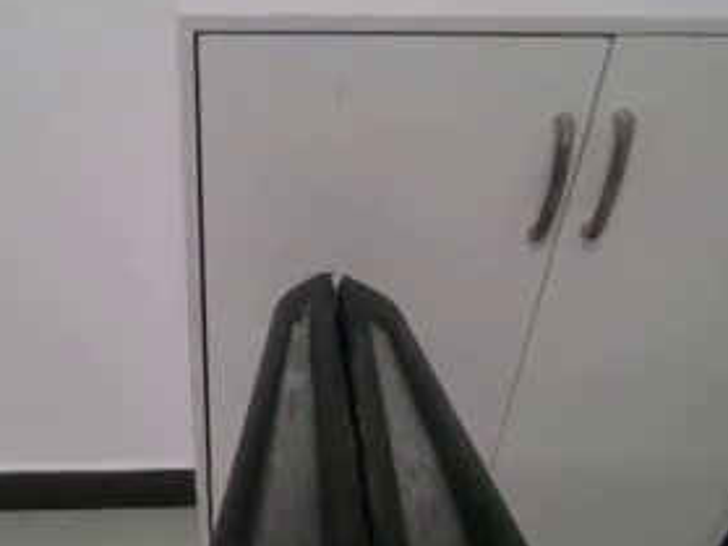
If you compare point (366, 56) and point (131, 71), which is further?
point (131, 71)

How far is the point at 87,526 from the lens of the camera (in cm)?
104.8

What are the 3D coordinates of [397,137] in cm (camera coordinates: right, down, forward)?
(1.7, -7.9, 52.1)

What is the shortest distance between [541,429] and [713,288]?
169 mm

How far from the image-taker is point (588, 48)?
51.5 centimetres

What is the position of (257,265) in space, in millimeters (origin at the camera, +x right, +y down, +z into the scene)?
(-71, -4, 554)

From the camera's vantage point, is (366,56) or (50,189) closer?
(366,56)

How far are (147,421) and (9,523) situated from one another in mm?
240

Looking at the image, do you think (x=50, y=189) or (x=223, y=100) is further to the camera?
(x=50, y=189)

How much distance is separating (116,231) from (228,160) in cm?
37.9

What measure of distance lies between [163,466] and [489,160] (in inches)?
27.04

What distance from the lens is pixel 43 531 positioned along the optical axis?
3.399 ft

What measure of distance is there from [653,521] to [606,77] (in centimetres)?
46.0

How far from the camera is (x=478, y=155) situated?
0.541 meters

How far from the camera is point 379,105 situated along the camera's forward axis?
50.7 centimetres

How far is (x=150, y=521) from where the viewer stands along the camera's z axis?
106.8 cm

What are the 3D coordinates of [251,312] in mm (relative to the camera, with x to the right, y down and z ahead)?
(-78, 27, 573)

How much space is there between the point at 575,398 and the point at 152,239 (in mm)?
435

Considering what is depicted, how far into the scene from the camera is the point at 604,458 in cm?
74.2

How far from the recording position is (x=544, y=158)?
1.810 feet

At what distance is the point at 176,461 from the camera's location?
1.056 metres
